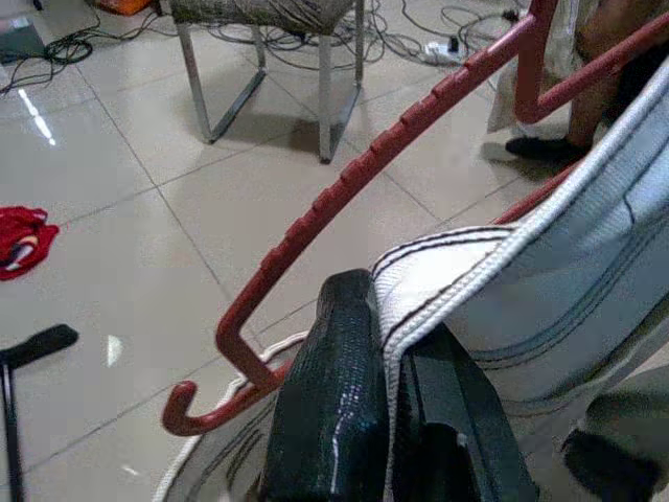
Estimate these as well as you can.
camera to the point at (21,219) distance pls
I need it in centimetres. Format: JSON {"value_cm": 99.3}
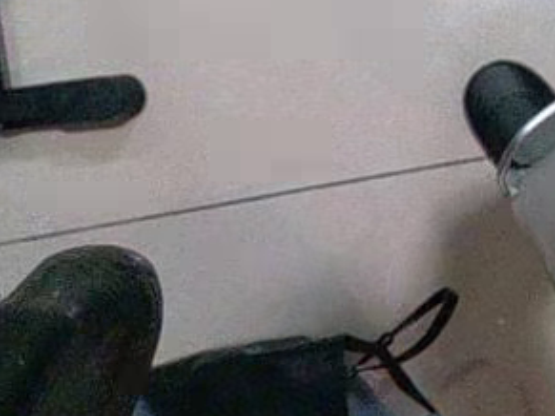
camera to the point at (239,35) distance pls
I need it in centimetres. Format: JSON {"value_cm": 65.2}
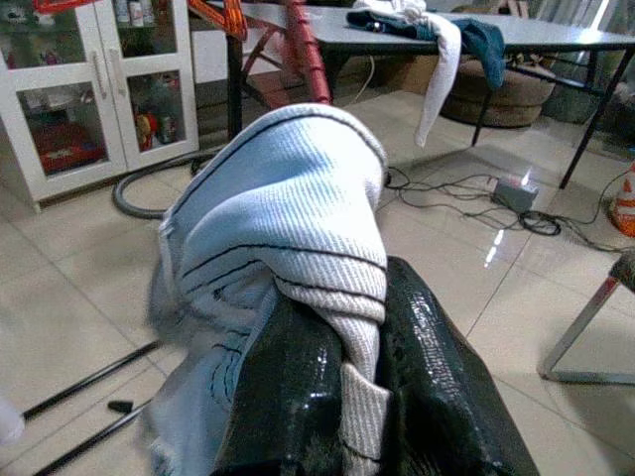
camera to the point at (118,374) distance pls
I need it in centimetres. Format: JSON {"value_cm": 94.0}
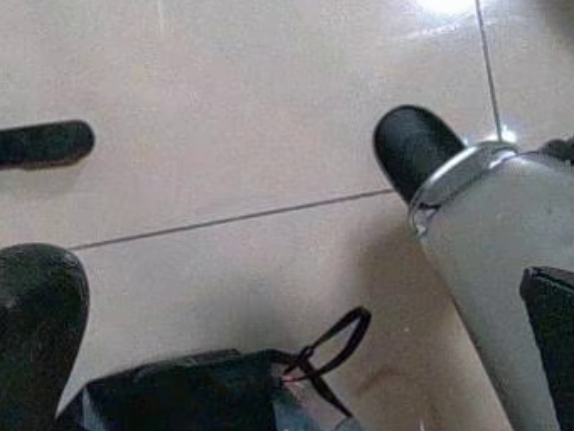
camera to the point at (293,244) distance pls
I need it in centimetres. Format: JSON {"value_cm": 67.5}
